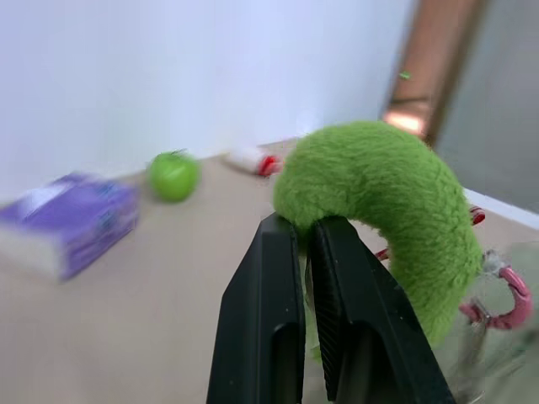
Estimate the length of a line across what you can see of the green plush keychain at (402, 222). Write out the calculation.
True size ≈ 5.8 cm
Edges: (303, 138), (471, 282)
Size in pixels = √((471 - 303)² + (282 - 138)²) = 221 px
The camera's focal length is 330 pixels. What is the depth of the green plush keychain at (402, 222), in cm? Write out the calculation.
Depth = focal length · true size / size in pixels = 330 · 5.8 / 221 = 8.7 cm
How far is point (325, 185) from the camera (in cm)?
8.4
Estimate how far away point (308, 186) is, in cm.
8.4
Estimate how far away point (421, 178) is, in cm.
8.4
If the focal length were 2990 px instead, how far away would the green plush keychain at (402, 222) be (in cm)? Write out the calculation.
Depth = focal length · true size / size in pixels = 2990 · 5.8 / 221 = 78.5 cm
